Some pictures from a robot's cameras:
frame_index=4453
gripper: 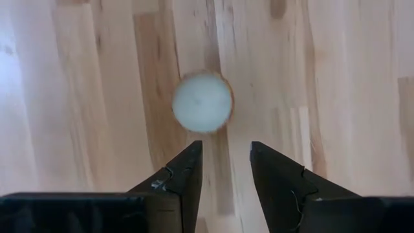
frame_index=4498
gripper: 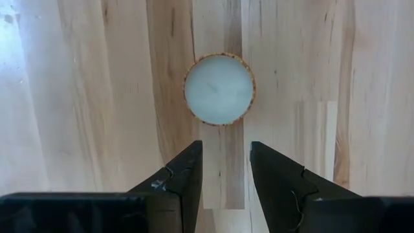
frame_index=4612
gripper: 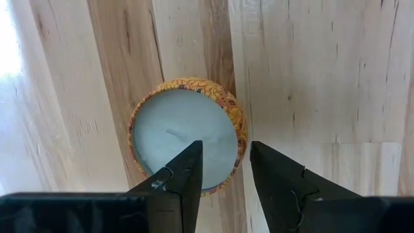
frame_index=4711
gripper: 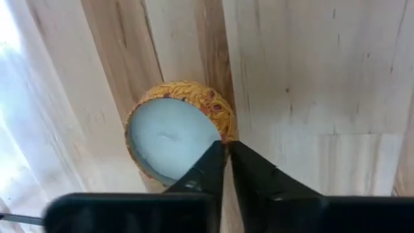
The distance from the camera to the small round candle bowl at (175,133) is 4.7 inches.
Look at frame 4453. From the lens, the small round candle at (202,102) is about 7.6 inches away.
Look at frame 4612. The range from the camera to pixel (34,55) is 6.0 inches.
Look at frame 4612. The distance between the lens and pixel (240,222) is 6.0 inches.
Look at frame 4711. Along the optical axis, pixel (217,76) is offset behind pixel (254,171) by 2.1 inches.
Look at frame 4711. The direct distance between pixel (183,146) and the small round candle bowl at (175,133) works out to 0.3 inches.
